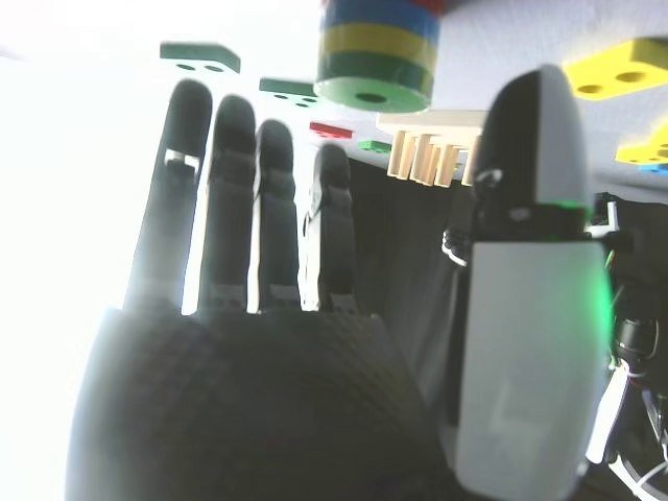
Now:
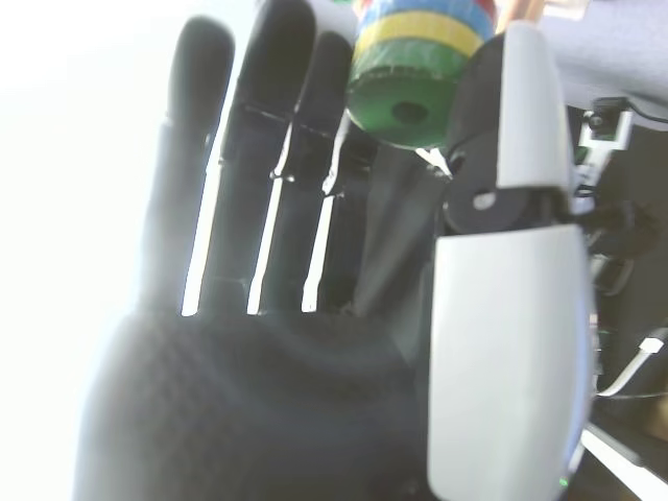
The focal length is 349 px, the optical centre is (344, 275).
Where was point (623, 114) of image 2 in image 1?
[609, 204]
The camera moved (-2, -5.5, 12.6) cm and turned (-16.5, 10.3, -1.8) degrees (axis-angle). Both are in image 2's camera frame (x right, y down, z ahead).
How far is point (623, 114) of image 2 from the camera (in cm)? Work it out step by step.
In image 1: (609, 204)
Lens distortion: too large to triangulate
Depth by eye ≈ 40.7 cm
